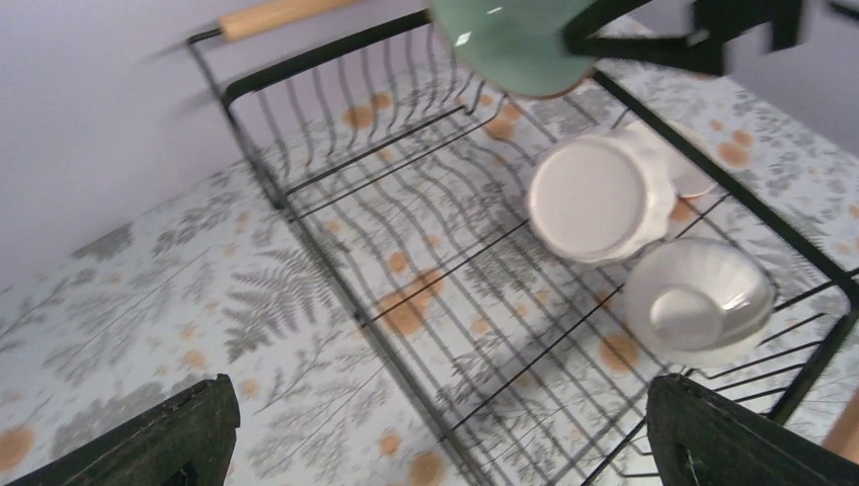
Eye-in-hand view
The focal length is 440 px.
(1) which way does the plain white bowl near [699, 293] need to move to get to the rack near [392, 174]? left or right?
Solution: left
(2) The rack near [392, 174] is the goal: which vertical direction on screen gets the plain white bowl near [699, 293] there?
Solution: up
